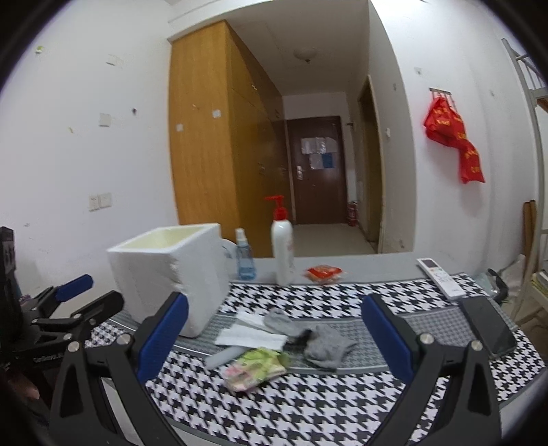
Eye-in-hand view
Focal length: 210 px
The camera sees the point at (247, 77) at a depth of 162.2 cm.
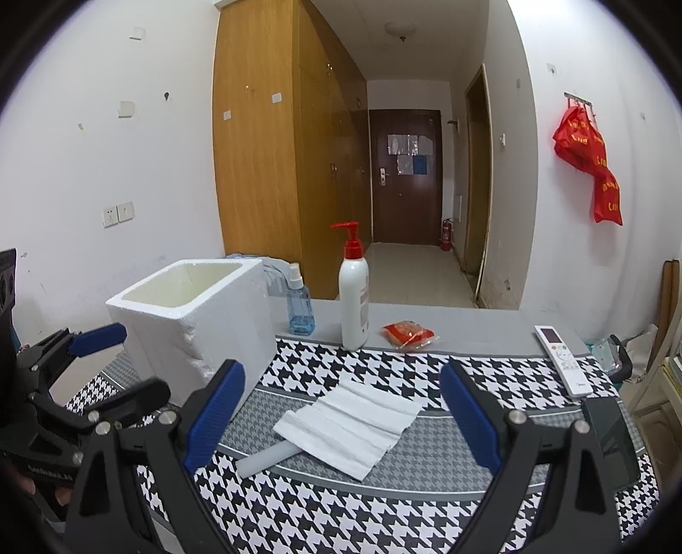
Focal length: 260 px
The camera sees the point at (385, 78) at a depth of 270.2 cm.
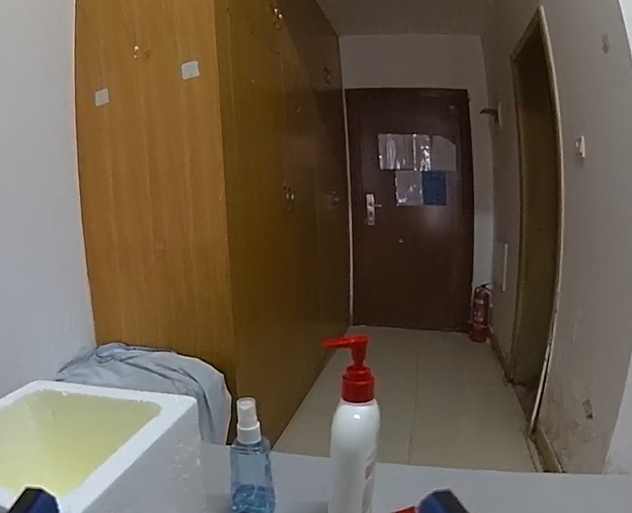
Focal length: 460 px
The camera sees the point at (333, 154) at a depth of 317.3 cm.
